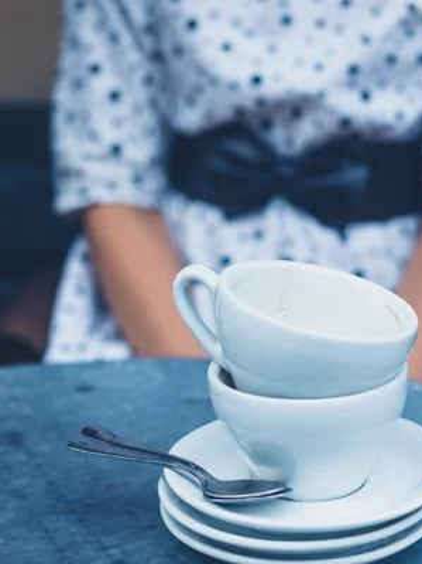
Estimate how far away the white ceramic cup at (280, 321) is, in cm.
56.4
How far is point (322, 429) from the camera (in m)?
0.56
